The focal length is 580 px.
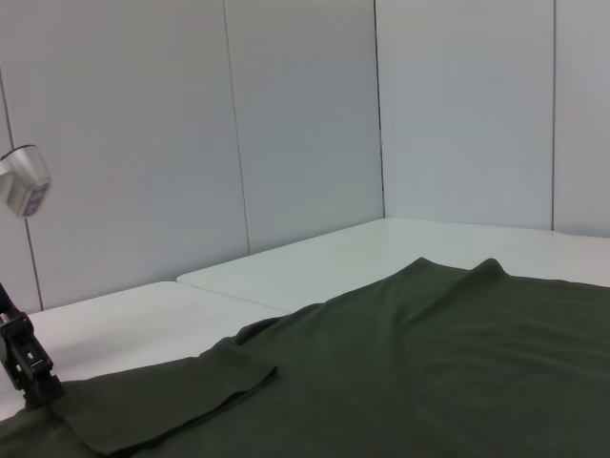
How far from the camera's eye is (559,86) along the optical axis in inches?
40.92

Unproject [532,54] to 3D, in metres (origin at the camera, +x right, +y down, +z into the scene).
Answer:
(0.405, -0.321, 1.064)

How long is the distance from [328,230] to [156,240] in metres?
0.415

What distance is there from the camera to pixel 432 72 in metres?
1.224

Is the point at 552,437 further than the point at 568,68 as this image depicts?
No

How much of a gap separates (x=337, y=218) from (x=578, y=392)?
0.848 meters

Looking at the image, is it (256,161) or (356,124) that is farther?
(356,124)

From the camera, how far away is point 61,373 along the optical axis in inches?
25.27

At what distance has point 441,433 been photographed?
0.435 metres

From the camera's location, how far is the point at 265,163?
1.151 m

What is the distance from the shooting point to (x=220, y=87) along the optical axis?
3.490 ft

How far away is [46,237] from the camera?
0.888 metres

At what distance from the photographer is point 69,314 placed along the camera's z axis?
2.808 feet

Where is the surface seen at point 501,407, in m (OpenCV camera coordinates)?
(0.154, 0.143, 0.470)

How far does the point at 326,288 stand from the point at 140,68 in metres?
0.476

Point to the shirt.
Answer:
[400,363]

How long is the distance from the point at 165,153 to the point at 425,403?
68.3 centimetres

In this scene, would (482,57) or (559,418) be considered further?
(482,57)
